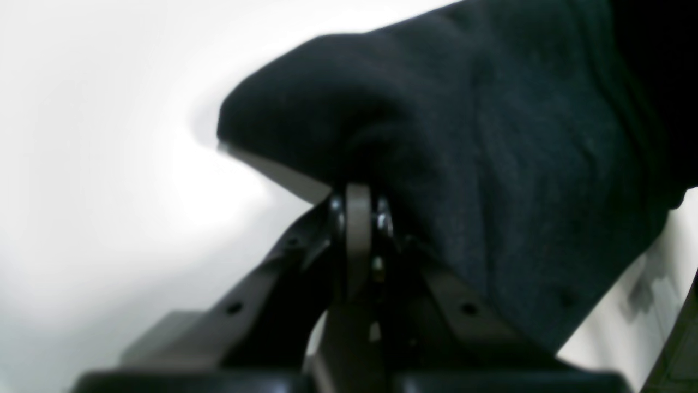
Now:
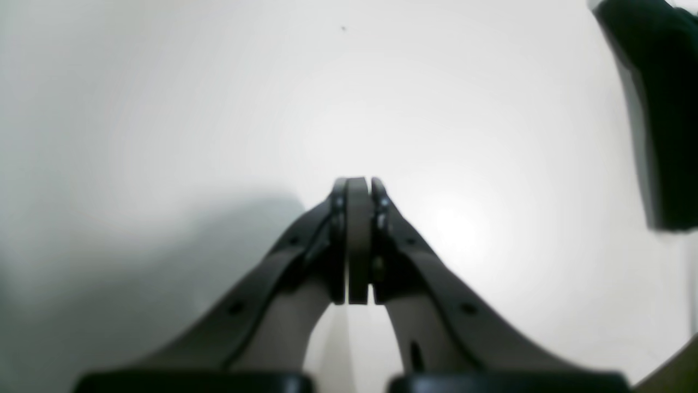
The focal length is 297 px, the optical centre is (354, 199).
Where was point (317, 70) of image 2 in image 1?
out of view
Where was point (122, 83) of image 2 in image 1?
out of view
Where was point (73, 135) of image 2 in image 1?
out of view
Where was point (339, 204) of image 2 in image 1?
on the gripper
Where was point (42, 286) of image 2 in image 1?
out of view
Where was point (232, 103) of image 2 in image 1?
out of view
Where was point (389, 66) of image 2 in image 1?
out of view
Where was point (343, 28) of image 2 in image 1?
out of view
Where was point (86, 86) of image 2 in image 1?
out of view
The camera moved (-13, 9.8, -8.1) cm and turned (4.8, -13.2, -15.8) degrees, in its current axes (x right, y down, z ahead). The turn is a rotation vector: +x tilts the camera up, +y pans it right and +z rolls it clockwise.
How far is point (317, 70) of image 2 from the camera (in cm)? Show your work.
Match in image 1: out of view, so can't triangulate
Depth by eye: about 14.9 cm
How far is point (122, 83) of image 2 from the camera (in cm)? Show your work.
Match in image 1: out of view, so can't triangulate
Depth by eye: about 13.1 cm
